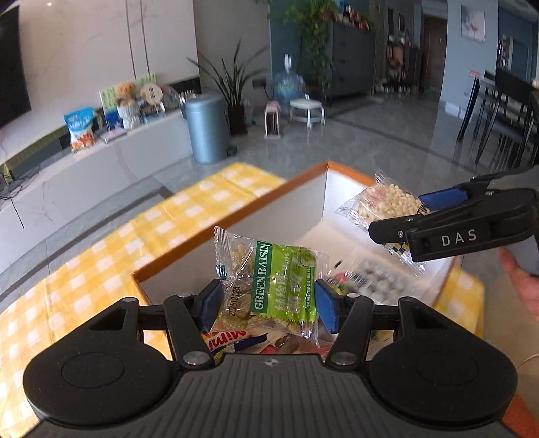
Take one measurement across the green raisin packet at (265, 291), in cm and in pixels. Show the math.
Physical size ~ 4.7 cm
Endpoints: (261, 326), (272, 243)
Size in the image = sqrt((272 - 261)**2 + (326 - 243)**2) = 84 px
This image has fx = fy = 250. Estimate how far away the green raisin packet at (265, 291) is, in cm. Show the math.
Distance from the camera = focal length * physical size / size in the image = 250 * 4.7 / 84 = 14.0 cm
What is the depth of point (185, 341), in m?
0.07
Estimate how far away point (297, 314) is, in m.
0.13
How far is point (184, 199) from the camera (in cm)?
46.5
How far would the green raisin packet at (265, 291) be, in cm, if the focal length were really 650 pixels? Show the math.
Distance from the camera = focal length * physical size / size in the image = 650 * 4.7 / 84 = 36.4 cm
